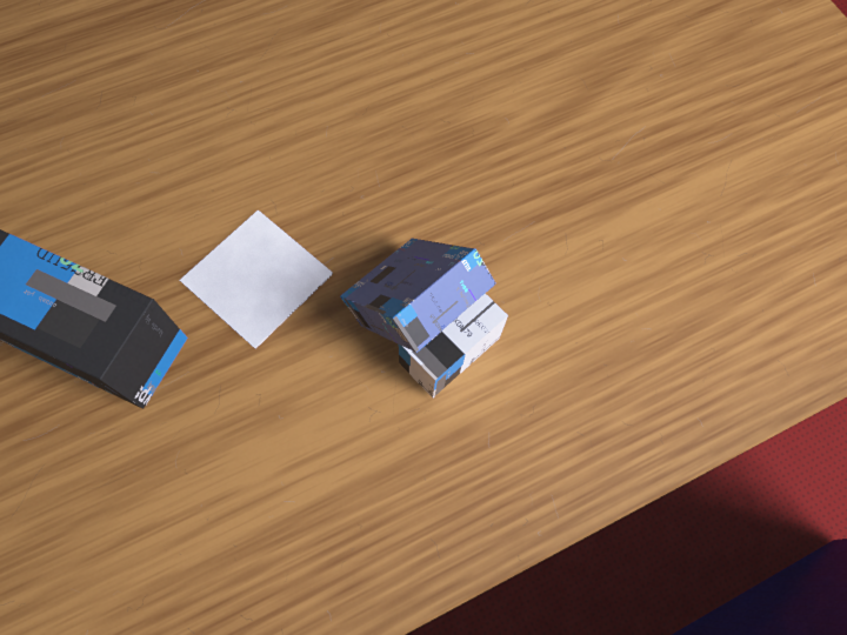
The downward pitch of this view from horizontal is 69 deg.
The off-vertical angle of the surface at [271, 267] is 90 deg.
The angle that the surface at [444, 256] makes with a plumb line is 41 deg.
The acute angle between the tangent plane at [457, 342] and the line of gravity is 90 deg.
